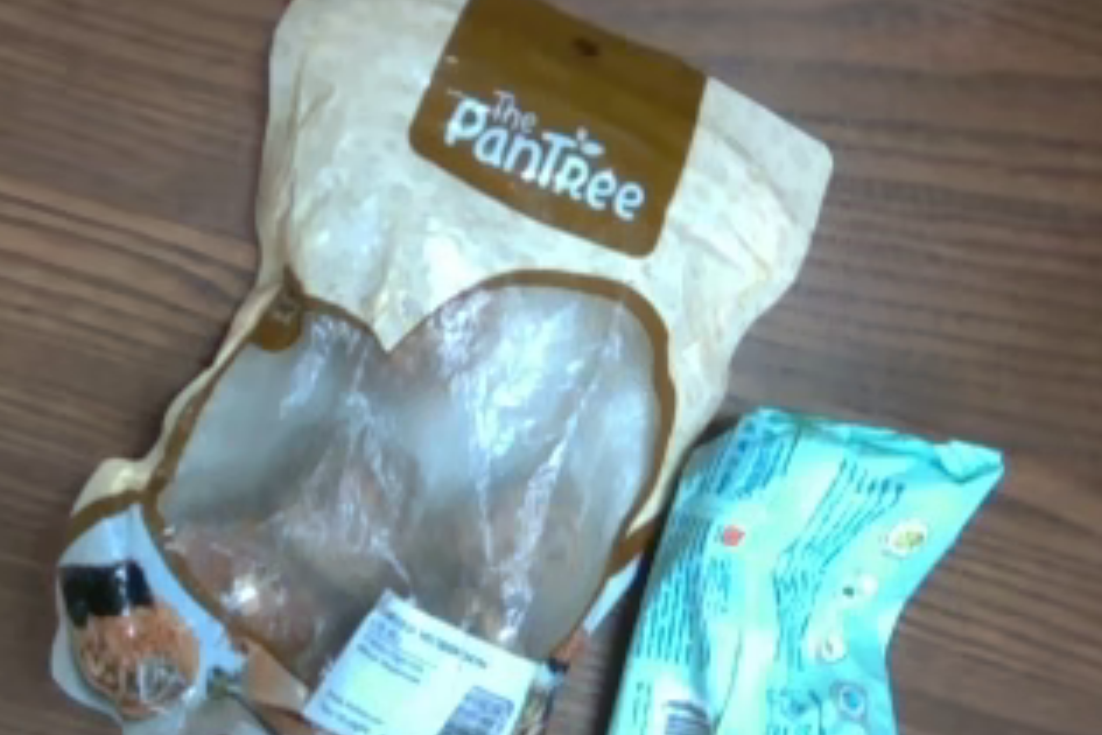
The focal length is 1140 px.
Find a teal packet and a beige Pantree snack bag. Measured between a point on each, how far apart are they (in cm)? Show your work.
Teal packet: pixel (827, 509), depth ~ 28.6 cm
Beige Pantree snack bag: pixel (344, 568), depth ~ 27.6 cm
Offset across the image ~ 12.2 cm
Depth offset = 28.6 - 27.6 = 1.0 cm
Distance = sqrt(offset across the image**2 + depth offset**2) = sqrt(12.2**2 + 1.0**2) = 12.2 cm
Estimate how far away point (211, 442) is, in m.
0.28
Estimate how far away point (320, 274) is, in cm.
27.4
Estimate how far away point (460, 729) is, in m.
0.28
